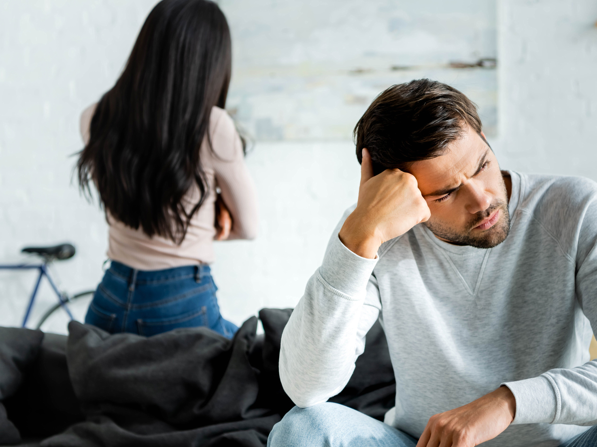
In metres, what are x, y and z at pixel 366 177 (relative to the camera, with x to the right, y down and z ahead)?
(0.13, -0.09, 1.26)

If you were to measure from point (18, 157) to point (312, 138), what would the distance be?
5.05 feet

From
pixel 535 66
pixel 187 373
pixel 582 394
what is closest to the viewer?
pixel 582 394

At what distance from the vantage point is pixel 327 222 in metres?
2.99

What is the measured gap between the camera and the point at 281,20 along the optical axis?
2.96 m

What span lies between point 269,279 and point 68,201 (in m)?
1.10

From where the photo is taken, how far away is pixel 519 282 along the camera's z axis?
1224mm

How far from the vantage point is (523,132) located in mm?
2737

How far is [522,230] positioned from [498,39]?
1.75 m

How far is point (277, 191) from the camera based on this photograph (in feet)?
10.0

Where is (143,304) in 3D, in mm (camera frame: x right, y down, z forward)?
(-419, 220, 1788)

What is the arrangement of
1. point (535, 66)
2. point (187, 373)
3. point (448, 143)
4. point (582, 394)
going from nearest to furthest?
point (582, 394) < point (448, 143) < point (187, 373) < point (535, 66)

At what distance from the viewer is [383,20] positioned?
2822mm

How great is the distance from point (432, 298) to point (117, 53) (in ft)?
8.14

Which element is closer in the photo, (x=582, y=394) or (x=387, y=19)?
(x=582, y=394)

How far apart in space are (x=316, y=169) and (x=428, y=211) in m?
1.85

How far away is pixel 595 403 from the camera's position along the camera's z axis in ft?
3.12

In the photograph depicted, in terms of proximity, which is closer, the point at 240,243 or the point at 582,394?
the point at 582,394

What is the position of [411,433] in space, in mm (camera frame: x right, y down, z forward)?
(226, 421, 1285)

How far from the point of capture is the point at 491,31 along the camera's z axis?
2711mm

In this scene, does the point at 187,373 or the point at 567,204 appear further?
the point at 187,373

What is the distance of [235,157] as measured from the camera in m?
1.79

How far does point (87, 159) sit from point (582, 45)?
2.03 m
